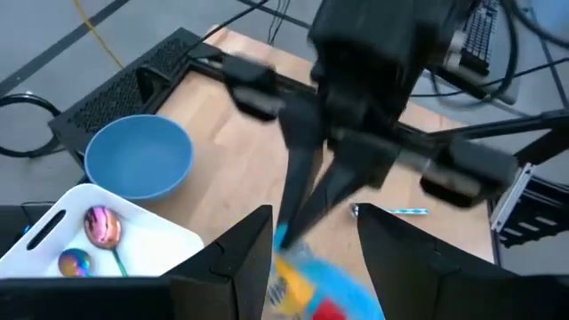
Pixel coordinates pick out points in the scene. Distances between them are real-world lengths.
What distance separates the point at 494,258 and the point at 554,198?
0.251 m

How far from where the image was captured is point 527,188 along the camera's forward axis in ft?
2.151

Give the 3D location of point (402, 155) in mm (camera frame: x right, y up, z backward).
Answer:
(68, 5, -169)

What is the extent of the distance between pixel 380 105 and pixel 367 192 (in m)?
0.432

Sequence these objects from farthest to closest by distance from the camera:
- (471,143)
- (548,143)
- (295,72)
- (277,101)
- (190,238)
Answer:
(295,72), (548,143), (190,238), (277,101), (471,143)

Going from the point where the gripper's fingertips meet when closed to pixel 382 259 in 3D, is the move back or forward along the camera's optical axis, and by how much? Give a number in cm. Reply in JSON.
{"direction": "back", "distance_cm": 2.5}

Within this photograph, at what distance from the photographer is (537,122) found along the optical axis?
50.2 centimetres

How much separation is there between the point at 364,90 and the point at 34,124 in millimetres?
1723

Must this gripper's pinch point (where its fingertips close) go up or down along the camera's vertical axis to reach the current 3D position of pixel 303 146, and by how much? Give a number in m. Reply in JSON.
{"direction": "up", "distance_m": 0.029}

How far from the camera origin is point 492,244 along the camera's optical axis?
1.891ft

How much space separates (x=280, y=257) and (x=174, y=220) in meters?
0.350

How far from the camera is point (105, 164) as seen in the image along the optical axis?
44.4cm

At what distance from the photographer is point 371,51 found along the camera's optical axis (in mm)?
131

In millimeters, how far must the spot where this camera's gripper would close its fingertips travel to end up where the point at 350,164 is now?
61

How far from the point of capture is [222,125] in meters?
0.578

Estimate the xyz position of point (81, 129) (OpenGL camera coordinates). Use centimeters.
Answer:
(-57.4, 9.4, -79.7)

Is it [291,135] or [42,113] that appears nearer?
[291,135]

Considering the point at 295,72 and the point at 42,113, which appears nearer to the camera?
the point at 295,72

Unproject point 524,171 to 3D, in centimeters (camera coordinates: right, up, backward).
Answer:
(48.0, -1.6, -57.6)

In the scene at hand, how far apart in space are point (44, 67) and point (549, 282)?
2.080 meters

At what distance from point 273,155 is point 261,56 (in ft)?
0.939

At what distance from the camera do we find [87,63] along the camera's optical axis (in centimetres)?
161.4

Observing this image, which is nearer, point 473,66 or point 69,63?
point 473,66

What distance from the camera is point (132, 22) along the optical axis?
186.2 cm

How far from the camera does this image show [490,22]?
0.881 meters

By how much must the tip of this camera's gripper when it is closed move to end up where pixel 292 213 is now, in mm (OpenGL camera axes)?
(-7, -10, -54)

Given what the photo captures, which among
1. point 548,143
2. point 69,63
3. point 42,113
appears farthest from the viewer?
point 69,63
